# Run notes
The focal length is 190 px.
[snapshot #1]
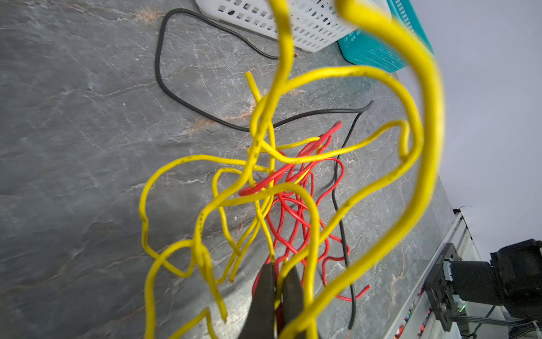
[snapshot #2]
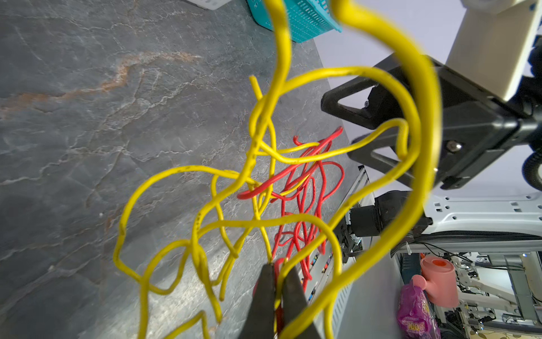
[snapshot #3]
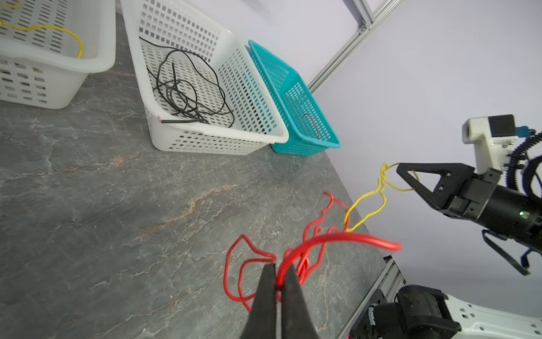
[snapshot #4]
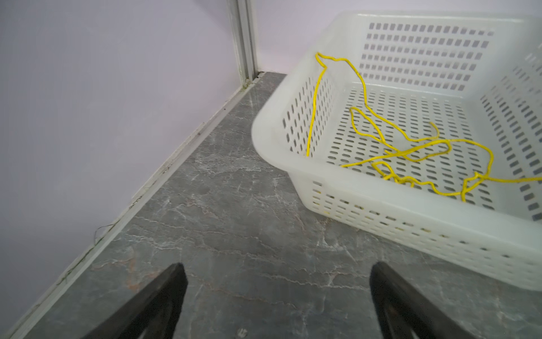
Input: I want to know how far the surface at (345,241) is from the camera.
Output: The depth is 7.3 inches.
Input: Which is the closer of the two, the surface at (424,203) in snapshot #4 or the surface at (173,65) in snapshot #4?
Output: Closer: the surface at (424,203) in snapshot #4
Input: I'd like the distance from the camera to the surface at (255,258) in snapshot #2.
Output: 8.9 inches from the camera.
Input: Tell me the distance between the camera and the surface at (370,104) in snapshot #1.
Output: Its depth is about 15.3 inches.
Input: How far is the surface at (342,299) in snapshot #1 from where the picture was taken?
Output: Looks like 7.8 inches.
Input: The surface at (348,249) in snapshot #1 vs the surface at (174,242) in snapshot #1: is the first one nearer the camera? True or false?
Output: False
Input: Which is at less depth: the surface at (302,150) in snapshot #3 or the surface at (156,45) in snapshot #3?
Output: Looks like the surface at (156,45) in snapshot #3.
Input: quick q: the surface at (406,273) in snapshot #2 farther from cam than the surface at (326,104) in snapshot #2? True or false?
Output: True
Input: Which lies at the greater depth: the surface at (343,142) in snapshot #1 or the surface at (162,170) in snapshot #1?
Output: That's the surface at (343,142) in snapshot #1.
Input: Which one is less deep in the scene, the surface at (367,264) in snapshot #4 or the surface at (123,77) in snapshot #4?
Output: Going with the surface at (367,264) in snapshot #4.
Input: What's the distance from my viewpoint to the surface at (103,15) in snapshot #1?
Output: Somewhere near 5.7 inches.
